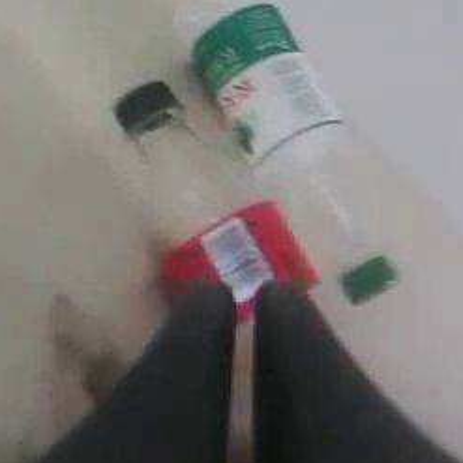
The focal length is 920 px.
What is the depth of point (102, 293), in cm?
40.4
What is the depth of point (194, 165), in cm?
52.7
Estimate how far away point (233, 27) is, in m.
0.571
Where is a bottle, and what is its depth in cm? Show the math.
Location: (285, 122)
Opposite edges: (250, 162), (338, 112)
Span in pixels = sqrt((338 - 250)^2 + (162 - 112)^2) = 101 px
Actual span ≈ 6.3 cm
Depth = focal length * actual span / span in pixels = 920 * 6.3 / 101 = 57.4 cm
